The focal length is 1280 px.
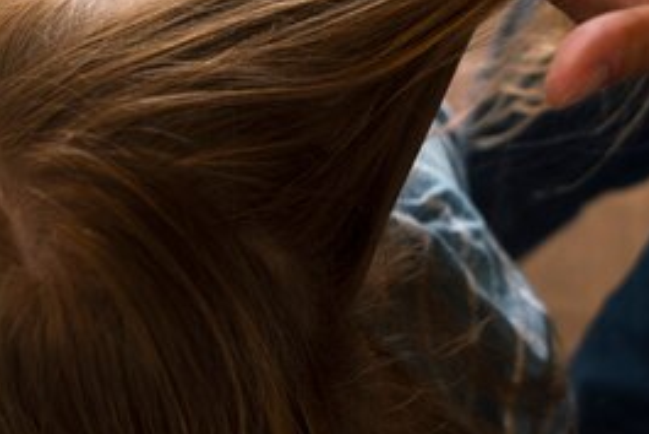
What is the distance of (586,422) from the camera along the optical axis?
115 centimetres

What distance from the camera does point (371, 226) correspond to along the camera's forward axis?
609mm

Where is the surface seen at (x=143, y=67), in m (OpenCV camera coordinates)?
(-0.08, -0.07, 0.55)

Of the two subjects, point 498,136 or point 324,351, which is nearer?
point 324,351

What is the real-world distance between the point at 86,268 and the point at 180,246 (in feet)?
0.13

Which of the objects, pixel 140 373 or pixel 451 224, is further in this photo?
pixel 451 224

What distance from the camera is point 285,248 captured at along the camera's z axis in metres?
0.58

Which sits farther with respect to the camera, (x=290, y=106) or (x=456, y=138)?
(x=456, y=138)

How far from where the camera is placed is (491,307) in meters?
0.76

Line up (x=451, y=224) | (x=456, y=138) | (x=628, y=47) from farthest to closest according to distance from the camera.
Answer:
(x=456, y=138) → (x=451, y=224) → (x=628, y=47)

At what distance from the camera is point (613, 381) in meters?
1.11

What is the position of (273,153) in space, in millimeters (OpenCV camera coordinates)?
(-23, -28, 557)

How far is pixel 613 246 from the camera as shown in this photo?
1.59 metres

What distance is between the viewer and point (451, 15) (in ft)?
1.88

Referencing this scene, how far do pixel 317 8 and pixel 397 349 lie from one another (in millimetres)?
210

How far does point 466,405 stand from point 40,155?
312 millimetres

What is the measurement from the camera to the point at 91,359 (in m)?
0.54

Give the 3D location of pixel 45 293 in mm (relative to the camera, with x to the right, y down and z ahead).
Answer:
(-117, 32, 534)

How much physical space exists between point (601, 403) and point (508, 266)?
0.36 metres

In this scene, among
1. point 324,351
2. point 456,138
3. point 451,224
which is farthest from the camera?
point 456,138

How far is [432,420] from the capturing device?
2.26ft

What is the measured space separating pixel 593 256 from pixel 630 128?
68 cm

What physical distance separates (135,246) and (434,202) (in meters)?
0.28
